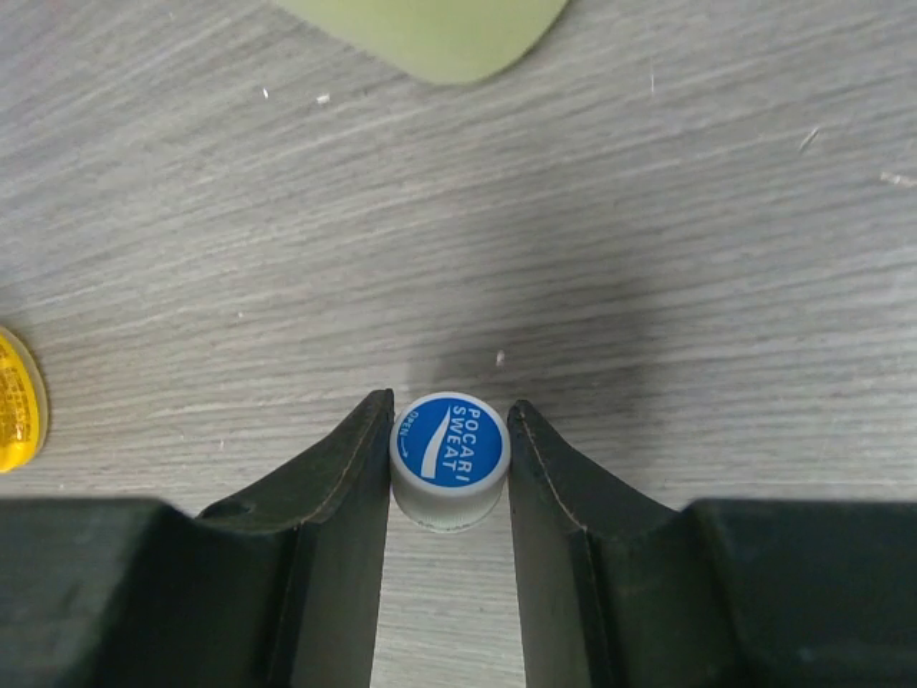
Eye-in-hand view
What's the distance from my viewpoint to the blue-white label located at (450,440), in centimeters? ~13.1 cm.
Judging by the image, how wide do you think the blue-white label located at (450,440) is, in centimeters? ~2.4 cm.
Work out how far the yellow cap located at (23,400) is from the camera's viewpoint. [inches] ~9.0 in.
